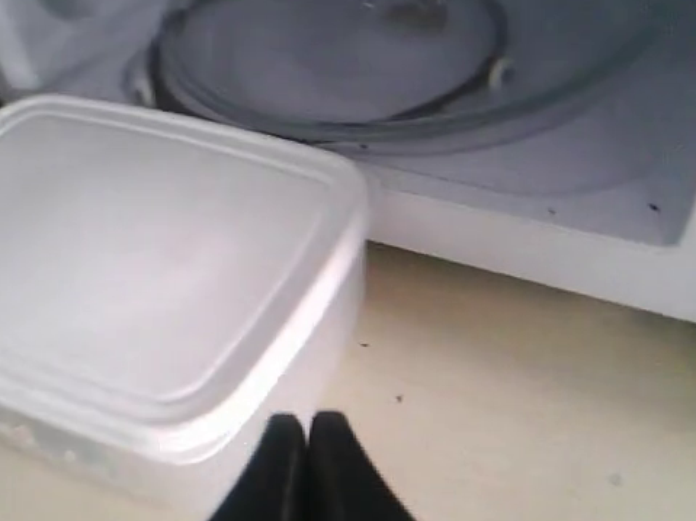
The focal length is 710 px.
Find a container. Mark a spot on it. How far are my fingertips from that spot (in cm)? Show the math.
Where the fingertips would meet: pixel (308, 464), depth ~ 12.0 cm
Container: pixel (115, 282), depth ~ 23.5 cm
Ahead = object depth - fingertip depth = 23.5 - 12.0 = 11.5 cm
Right of the fingertips ~ -6.4 cm
Down from the fingertips ~ -2.9 cm
Distance = sqrt(ahead**2 + right**2 + down**2) = sqrt(11.5**2 + (-6.4)**2 + (-2.9)**2) = 13.5 cm
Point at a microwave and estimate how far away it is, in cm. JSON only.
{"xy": [557, 121], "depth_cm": 29.3}
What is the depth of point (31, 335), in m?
0.224
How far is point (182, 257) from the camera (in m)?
0.239
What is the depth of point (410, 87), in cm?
31.8
